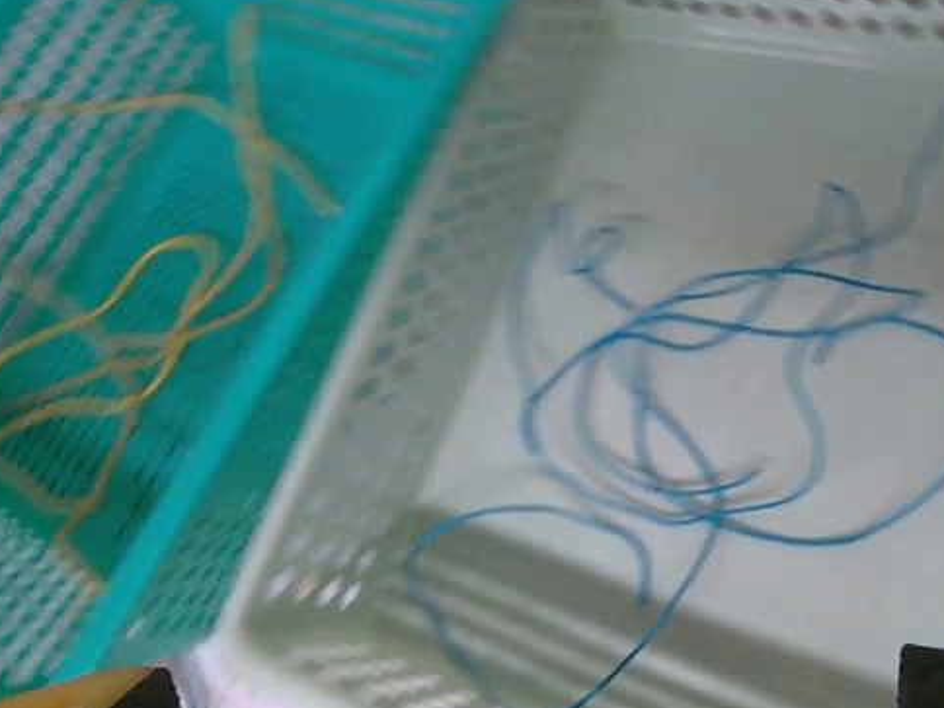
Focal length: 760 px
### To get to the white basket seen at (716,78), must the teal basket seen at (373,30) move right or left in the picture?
right

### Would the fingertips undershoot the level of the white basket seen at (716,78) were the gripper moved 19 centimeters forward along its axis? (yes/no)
yes

